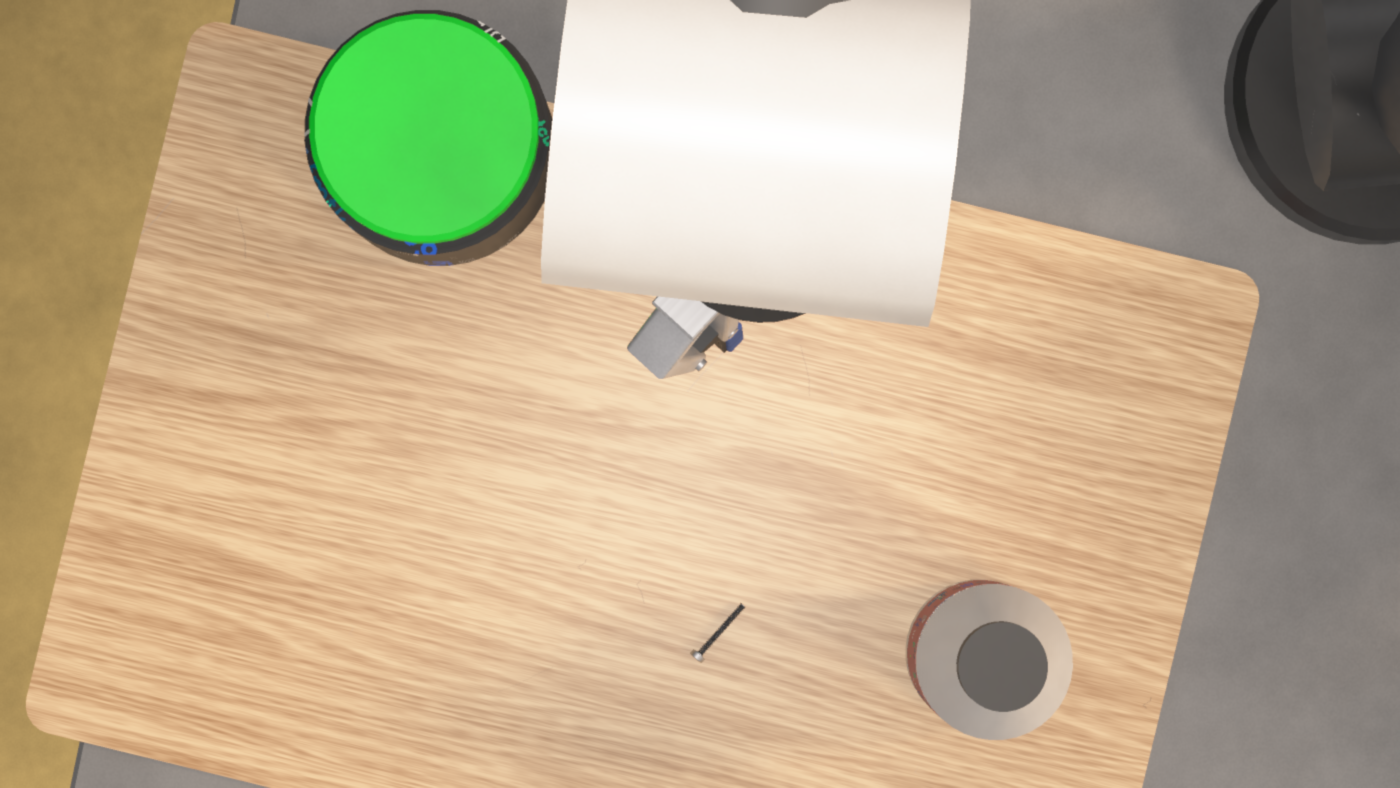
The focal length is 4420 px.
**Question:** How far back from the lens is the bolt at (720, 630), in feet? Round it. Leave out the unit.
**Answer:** 5

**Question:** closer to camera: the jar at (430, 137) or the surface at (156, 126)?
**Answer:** jar at (430, 137)

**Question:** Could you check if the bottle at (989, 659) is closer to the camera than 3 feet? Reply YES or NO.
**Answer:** NO

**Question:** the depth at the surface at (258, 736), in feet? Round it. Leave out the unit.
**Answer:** 5

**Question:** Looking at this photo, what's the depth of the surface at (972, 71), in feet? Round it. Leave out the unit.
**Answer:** 5

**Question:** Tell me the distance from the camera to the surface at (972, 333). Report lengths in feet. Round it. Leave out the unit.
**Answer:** 5

